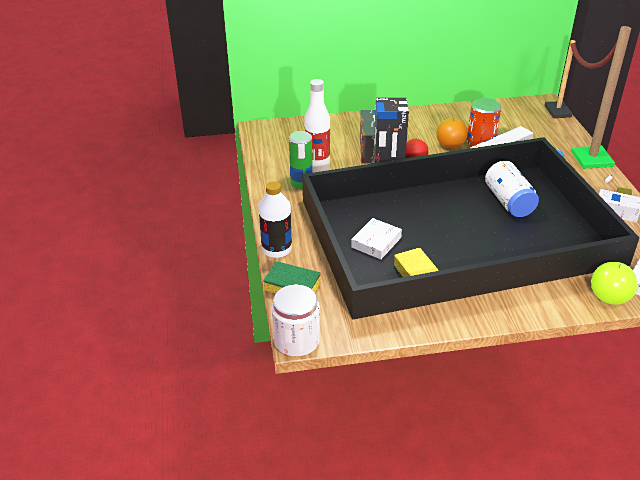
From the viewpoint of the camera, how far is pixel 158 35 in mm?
4540

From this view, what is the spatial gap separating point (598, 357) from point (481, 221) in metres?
1.100

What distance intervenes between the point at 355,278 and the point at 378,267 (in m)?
0.059

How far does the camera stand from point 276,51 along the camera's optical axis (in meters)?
1.912

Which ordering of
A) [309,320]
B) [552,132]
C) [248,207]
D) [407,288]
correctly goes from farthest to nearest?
[248,207] → [552,132] → [407,288] → [309,320]

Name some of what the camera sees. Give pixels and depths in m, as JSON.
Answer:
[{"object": "can", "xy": [483, 121], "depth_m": 1.847}, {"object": "box", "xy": [622, 204], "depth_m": 1.649}]

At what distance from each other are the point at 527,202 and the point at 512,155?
0.194 metres

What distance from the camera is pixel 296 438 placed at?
7.403 feet

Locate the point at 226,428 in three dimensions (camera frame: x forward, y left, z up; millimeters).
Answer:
(2287, 286, -576)

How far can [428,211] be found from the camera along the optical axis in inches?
66.68

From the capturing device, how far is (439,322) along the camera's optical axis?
4.675 ft

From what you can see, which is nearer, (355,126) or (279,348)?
(279,348)

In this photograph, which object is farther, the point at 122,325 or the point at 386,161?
the point at 122,325

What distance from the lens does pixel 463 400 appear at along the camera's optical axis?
7.751 ft

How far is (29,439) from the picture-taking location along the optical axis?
2262 mm

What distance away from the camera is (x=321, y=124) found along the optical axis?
1734mm

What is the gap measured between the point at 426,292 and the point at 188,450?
111.9cm

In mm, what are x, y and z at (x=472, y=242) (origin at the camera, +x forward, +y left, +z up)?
(1606, -328, -5)
